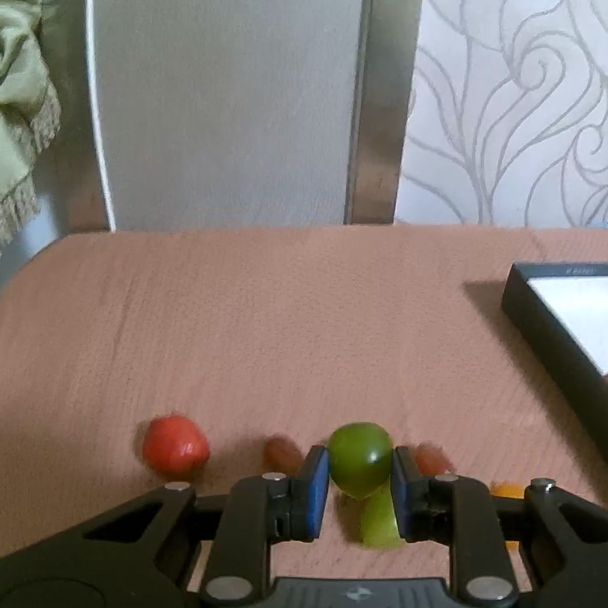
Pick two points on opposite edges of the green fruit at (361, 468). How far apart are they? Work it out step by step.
True size ≈ 2.6 cm
Endpoints: (358, 422), (364, 497)
Size in the image = √((364 − 358)² + (497 − 422)²) = 75 px
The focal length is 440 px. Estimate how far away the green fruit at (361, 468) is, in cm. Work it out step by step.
Depth = focal length × true size / size in the image = 440 × 2.6 / 75 = 15.3 cm
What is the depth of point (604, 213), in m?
0.627
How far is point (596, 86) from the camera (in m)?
0.474
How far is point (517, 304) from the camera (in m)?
0.334
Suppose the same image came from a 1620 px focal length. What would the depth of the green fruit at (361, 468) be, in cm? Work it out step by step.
Depth = focal length × true size / size in the image = 1620 × 2.6 / 75 = 56.2 cm
